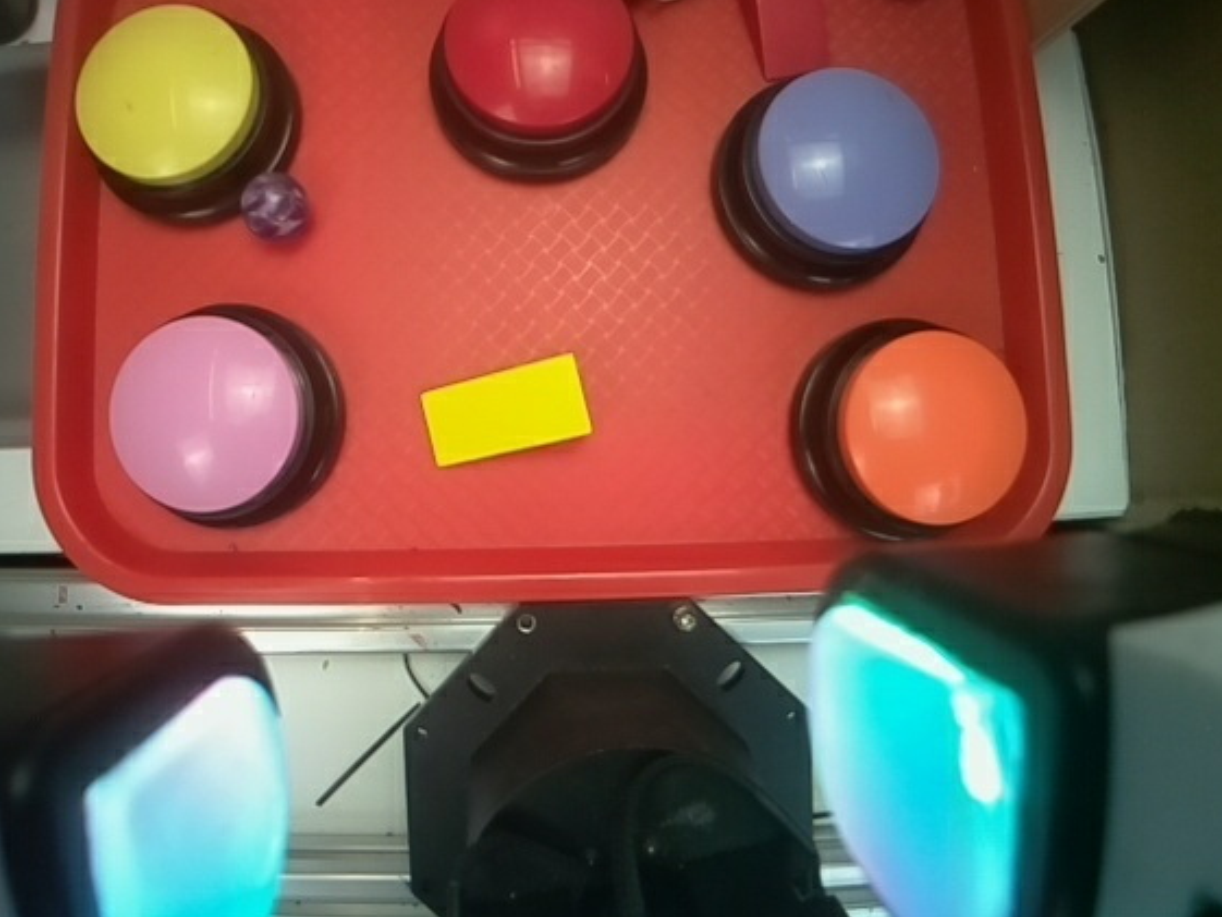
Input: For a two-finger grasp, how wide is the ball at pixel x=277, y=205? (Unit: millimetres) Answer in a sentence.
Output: From the image, the width of the ball at pixel x=277, y=205 is estimated at 25 millimetres.
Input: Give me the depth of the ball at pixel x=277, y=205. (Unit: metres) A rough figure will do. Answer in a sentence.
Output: The camera sees the ball at pixel x=277, y=205 at a depth of 0.26 metres.
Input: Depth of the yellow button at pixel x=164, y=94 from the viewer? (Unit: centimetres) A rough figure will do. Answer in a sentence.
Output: The camera is separated from the yellow button at pixel x=164, y=94 by 25 centimetres.
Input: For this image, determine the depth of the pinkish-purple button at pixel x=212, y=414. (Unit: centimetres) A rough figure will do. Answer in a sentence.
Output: The pinkish-purple button at pixel x=212, y=414 has a depth from the camera of 25 centimetres.
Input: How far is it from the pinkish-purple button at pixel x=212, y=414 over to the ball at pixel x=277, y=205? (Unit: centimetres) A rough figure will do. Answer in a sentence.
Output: The direct distance between the pinkish-purple button at pixel x=212, y=414 and the ball at pixel x=277, y=205 works out to 8 centimetres.
